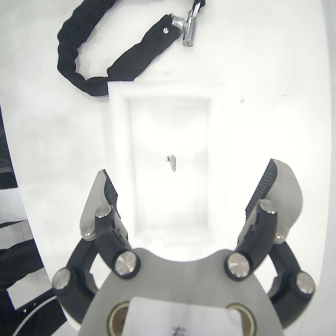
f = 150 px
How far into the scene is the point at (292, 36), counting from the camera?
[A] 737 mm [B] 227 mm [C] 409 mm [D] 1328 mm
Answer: B
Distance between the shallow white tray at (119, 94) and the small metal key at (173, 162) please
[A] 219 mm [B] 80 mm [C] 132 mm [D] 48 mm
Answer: C
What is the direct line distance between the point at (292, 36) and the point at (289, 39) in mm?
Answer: 8 mm
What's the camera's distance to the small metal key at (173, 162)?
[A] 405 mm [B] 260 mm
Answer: B
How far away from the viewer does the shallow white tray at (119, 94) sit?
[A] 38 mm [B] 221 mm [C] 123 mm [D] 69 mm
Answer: B
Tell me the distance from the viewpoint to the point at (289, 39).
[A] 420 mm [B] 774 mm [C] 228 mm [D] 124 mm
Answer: C
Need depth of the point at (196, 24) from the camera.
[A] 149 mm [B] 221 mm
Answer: B
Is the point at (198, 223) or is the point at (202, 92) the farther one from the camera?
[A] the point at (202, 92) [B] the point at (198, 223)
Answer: B
